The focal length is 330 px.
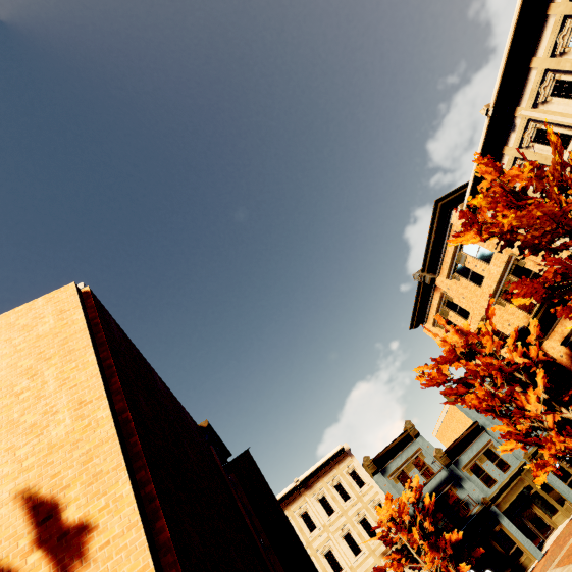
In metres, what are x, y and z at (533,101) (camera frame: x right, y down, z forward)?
(10.25, -7.59, 13.47)

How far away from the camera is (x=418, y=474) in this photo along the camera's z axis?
83.6 ft

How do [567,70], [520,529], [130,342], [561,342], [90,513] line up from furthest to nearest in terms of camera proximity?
[520,529], [561,342], [567,70], [130,342], [90,513]

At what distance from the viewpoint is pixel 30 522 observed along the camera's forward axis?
360 centimetres

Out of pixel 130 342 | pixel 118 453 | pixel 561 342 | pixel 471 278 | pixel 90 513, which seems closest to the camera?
pixel 90 513

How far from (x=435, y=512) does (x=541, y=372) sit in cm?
1363

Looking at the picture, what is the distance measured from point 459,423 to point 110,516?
34254mm

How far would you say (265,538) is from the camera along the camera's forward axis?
11600 millimetres

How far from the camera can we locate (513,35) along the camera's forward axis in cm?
1260

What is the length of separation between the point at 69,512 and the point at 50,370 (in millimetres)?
2328

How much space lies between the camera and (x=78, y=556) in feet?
10.8

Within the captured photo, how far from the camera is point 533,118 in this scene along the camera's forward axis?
1371 cm

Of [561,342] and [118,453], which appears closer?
[118,453]

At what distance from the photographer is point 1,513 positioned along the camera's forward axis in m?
3.72

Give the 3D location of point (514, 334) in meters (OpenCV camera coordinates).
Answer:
(10.88, 2.36, 15.17)

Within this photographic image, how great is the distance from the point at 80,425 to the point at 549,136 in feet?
39.8

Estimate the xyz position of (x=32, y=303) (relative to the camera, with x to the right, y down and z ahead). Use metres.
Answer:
(-4.93, 0.35, 6.47)

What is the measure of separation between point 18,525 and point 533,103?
63.9 ft

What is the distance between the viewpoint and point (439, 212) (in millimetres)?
19128

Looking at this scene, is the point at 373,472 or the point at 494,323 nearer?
the point at 494,323

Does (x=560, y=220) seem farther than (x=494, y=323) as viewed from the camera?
No

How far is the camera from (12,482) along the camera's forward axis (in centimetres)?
395

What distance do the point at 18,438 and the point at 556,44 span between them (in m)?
19.3
